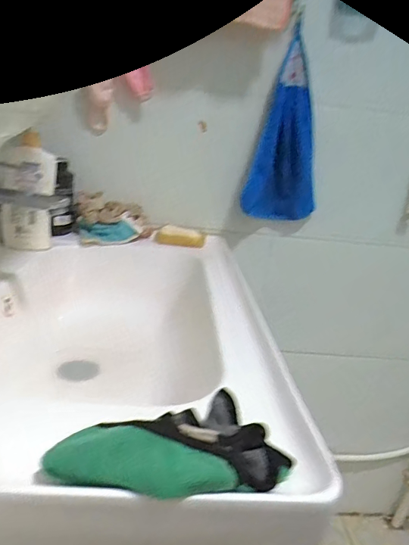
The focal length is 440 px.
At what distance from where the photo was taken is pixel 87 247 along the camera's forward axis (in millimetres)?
862

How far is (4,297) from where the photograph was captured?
62.4cm

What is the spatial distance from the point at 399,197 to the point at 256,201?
1.232ft

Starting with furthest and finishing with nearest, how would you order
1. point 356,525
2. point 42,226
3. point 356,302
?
point 356,302 > point 356,525 > point 42,226

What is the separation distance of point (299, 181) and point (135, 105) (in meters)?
0.38

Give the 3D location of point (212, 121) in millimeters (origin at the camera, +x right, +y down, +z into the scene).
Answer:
(17, -316, 919)

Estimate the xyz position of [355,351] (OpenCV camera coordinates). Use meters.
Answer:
(0.499, 0.261, 1.453)

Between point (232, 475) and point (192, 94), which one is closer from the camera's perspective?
point (232, 475)

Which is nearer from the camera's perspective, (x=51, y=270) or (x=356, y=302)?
(x=51, y=270)

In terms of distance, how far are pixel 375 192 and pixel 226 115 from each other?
1.657 feet

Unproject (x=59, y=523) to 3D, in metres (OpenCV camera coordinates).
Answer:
(-0.085, 0.148, 0.259)

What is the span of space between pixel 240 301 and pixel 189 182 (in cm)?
45.8

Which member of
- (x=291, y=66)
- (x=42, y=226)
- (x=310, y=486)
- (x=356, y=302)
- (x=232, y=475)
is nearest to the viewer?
(x=232, y=475)

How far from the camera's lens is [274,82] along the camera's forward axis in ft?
2.93

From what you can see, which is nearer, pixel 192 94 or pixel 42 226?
pixel 42 226

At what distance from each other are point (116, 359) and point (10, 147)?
391mm

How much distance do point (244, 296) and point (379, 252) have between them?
2.693 ft

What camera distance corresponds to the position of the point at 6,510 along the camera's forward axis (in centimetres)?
25.3

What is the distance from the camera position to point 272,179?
94.5 centimetres

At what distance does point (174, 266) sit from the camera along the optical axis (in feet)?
2.85

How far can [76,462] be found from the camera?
0.27 meters

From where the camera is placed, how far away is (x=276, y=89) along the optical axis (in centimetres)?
89.8

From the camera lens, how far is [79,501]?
25.4 centimetres
